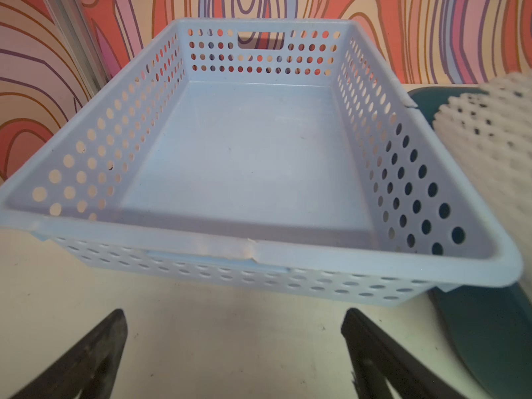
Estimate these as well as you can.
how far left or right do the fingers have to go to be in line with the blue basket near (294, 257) right by 2.5 cm
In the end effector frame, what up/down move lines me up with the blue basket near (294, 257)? up by 2.3 cm
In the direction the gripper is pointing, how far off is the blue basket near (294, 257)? 1.2 cm
